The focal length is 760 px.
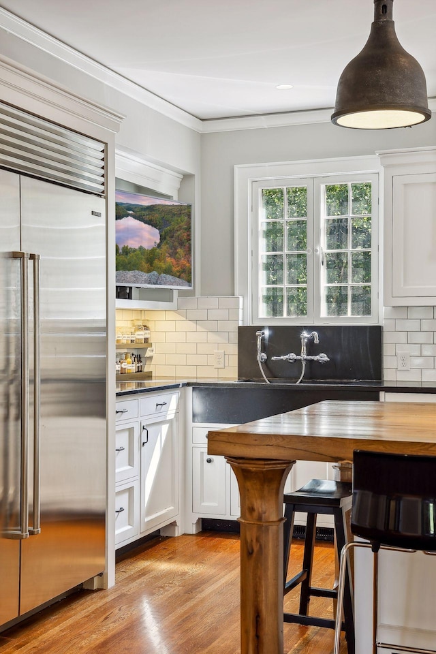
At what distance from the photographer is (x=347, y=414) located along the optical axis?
3088mm

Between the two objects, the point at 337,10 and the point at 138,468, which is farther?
the point at 138,468

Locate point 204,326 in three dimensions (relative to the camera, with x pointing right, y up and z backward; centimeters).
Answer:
(-10, 0, -564)

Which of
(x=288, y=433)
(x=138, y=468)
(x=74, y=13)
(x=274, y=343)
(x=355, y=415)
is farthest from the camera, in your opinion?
(x=274, y=343)

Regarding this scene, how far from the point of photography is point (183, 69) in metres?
4.54

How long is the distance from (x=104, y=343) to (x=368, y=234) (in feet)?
7.63

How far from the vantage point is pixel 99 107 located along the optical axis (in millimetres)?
3752

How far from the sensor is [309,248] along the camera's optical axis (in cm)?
544

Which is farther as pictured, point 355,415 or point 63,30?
point 63,30

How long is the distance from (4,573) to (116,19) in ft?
8.72

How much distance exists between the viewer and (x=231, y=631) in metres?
3.31

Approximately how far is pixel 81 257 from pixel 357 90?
5.18ft

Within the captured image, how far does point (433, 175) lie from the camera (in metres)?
4.75

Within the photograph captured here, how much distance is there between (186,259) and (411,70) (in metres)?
3.01

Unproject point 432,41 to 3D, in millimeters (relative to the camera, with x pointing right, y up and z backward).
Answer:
(1172, 1559, -4133)

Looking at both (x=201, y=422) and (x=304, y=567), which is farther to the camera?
(x=201, y=422)

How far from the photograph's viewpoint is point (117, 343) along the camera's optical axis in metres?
5.31

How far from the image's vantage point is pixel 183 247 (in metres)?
5.45

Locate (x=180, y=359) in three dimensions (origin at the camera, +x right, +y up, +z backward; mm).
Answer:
(-279, -243, -5680)

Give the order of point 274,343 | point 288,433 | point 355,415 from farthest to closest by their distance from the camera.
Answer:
1. point 274,343
2. point 355,415
3. point 288,433

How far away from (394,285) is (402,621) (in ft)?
8.62

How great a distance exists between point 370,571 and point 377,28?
75.9 inches

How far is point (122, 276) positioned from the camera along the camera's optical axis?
4.81 metres
